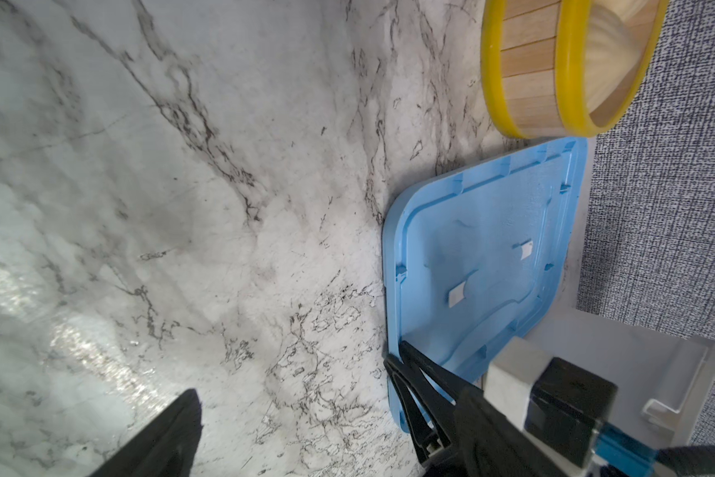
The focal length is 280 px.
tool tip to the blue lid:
24.7 cm
